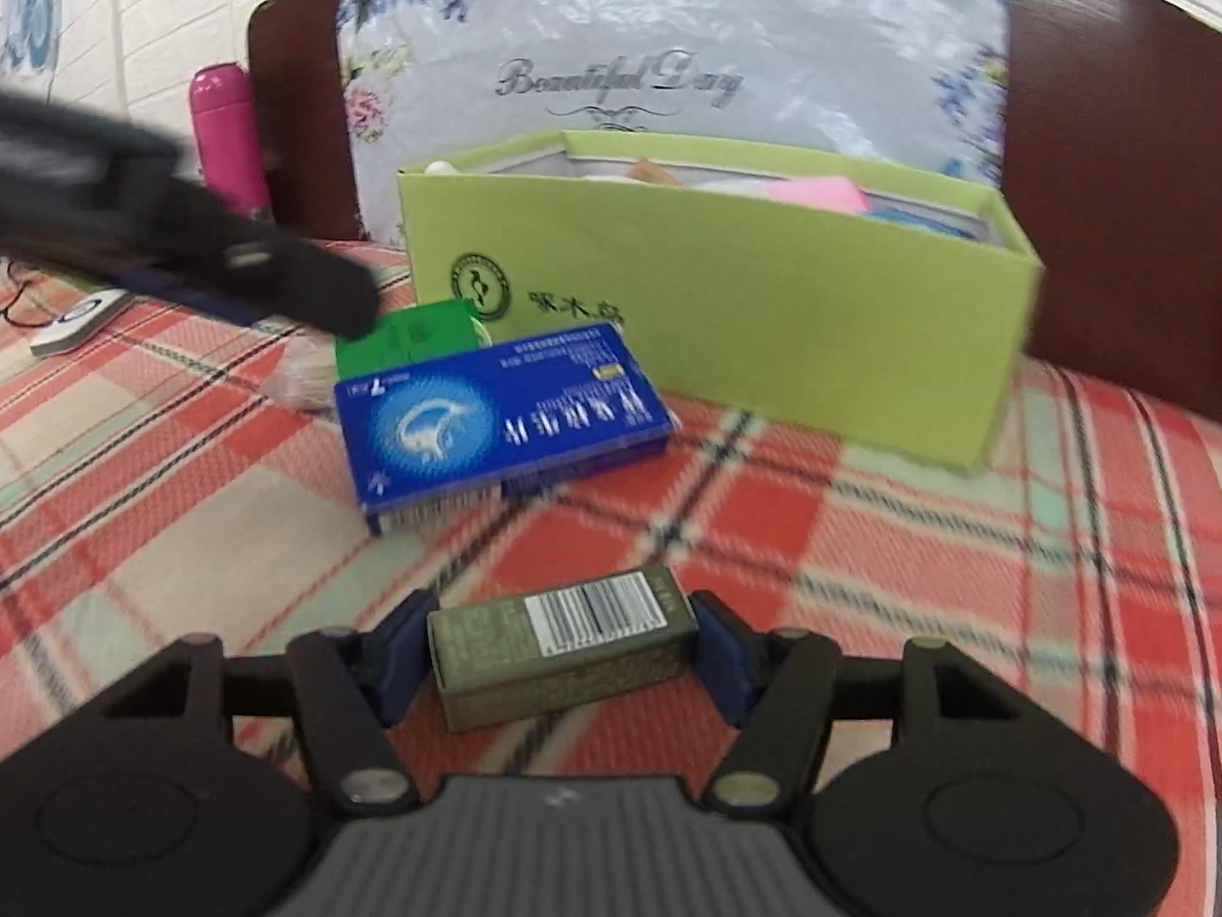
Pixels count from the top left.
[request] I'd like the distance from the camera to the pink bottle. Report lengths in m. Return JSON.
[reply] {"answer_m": 0.455}
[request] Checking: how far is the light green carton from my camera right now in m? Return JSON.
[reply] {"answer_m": 0.203}
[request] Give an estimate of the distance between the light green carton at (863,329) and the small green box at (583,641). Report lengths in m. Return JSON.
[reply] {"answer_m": 0.154}
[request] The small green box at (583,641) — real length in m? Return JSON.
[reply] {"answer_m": 0.053}
